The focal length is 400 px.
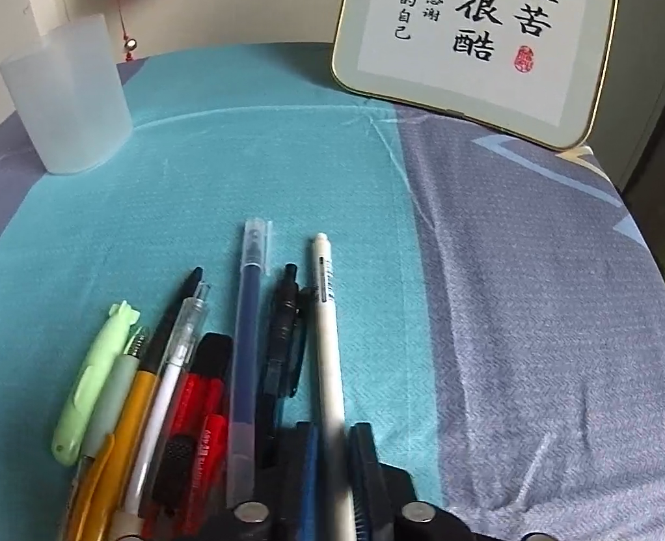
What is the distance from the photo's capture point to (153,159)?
23.2 centimetres

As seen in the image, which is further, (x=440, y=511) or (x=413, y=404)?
(x=413, y=404)

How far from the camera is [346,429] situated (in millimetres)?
124

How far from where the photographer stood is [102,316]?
154 mm

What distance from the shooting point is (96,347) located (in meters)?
0.132

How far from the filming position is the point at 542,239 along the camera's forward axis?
0.616 feet

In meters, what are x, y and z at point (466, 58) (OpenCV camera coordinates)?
(0.093, -0.153, 0.245)

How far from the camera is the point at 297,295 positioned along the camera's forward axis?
6.06 inches

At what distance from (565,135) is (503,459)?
0.229 m

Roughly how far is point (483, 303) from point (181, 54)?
0.406m

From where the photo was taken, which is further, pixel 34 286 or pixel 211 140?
pixel 211 140

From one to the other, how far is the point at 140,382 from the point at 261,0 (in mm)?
599

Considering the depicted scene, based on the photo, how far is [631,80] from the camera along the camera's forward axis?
504 mm

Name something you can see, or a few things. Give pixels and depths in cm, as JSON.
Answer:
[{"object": "white pen", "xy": [335, 408], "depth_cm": 12.5}]

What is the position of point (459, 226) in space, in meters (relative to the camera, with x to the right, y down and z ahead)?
(0.062, -0.023, 0.191)

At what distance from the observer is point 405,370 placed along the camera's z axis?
140mm

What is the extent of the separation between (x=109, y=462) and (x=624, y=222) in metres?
0.290

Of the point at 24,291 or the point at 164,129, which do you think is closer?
the point at 24,291
